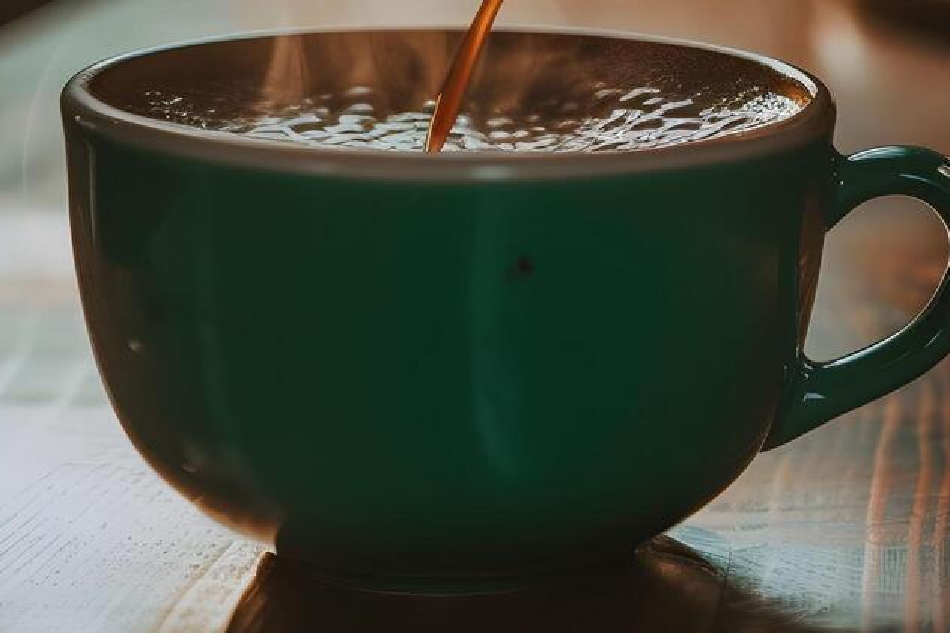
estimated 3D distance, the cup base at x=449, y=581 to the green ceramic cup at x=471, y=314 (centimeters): 4.1
